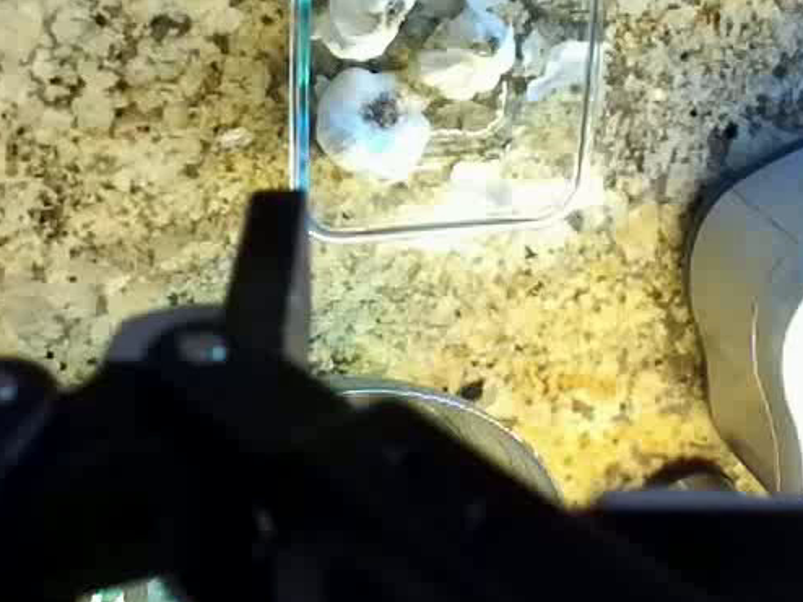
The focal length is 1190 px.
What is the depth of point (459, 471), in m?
0.091
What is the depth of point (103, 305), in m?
0.676
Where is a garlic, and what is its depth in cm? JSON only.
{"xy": [368, 117], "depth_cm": 63.1}
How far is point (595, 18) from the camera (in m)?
0.687
